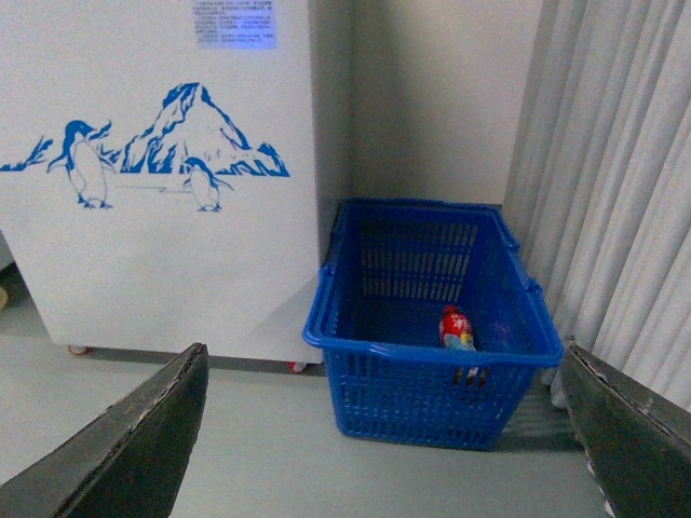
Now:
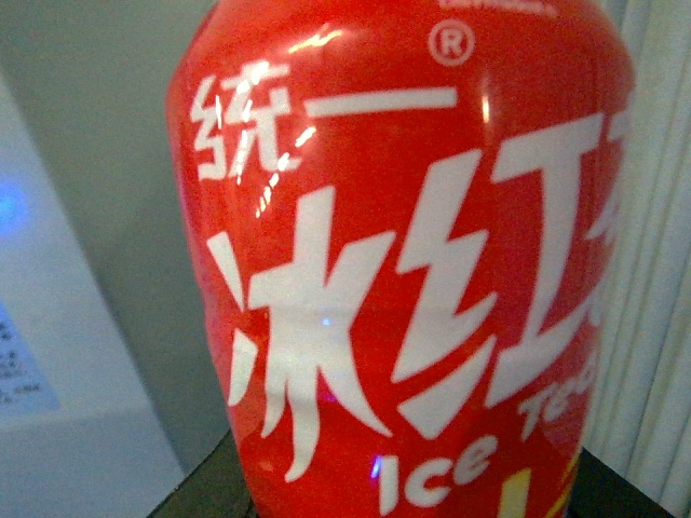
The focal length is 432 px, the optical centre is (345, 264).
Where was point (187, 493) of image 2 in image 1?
on the gripper
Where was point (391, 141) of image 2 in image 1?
out of view
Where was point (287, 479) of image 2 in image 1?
moved
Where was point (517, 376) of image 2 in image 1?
moved
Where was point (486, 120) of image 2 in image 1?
out of view
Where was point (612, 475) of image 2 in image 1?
on the gripper
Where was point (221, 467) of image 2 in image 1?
on the gripper
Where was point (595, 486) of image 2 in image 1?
on the gripper
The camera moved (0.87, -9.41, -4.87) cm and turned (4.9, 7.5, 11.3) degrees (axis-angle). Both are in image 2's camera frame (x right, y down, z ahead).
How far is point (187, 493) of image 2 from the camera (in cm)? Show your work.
In image 1: it moves with the camera, so can't triangulate
Depth by eye ≈ 6.0 cm
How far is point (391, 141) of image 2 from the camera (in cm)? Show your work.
In image 1: out of view, so can't triangulate
Depth by eye ≈ 5.8 cm
